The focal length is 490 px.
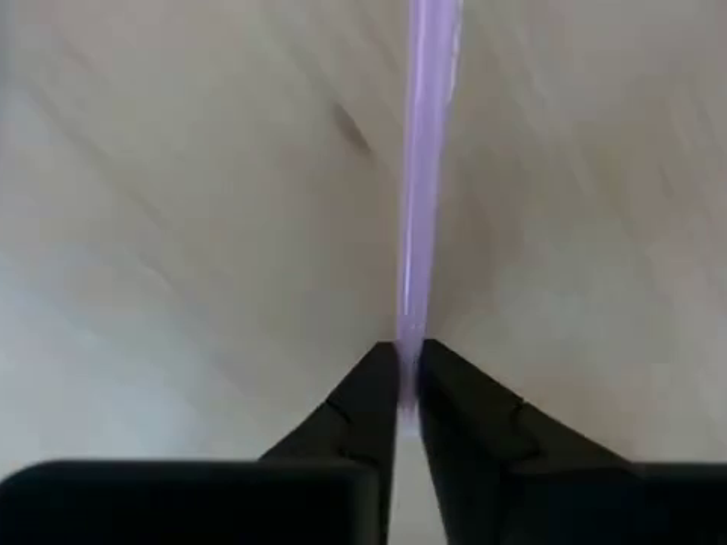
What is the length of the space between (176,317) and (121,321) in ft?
0.05

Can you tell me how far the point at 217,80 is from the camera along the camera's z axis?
89 millimetres

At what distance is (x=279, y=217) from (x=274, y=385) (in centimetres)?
4.6

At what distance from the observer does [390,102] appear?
0.09 m

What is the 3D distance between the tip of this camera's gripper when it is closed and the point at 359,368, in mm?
24

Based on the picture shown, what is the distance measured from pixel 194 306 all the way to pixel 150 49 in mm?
54

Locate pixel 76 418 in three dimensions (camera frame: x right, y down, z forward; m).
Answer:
(-0.079, 0.040, 0.132)

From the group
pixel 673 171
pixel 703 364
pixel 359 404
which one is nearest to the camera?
pixel 359 404

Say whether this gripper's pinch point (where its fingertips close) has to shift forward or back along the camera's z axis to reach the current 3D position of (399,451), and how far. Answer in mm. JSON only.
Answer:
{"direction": "forward", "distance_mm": 22}

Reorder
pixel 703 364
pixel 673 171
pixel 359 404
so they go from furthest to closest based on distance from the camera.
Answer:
pixel 703 364 → pixel 673 171 → pixel 359 404

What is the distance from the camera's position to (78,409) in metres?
0.13

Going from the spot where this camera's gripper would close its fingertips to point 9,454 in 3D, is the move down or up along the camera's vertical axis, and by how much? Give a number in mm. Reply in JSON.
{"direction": "down", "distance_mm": 34}

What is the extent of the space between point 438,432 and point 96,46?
0.09 meters

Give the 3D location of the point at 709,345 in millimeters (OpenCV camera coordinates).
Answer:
(79, 17, 111)

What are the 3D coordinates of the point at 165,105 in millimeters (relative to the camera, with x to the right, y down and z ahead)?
(-37, -32, 91)

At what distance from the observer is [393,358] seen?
93 mm

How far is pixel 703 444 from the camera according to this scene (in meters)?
0.13

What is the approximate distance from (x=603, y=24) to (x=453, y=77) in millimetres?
26

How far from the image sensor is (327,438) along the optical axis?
0.06 meters

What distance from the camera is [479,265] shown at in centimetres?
10.4

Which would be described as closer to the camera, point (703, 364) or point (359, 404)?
point (359, 404)

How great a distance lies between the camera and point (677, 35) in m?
0.08

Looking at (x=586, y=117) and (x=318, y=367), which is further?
(x=318, y=367)

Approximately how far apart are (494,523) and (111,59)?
0.10 m

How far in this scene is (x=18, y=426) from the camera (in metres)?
0.13

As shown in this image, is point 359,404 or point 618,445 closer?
point 359,404

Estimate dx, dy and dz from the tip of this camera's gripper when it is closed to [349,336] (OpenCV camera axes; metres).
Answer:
(-0.012, -0.004, 0.006)
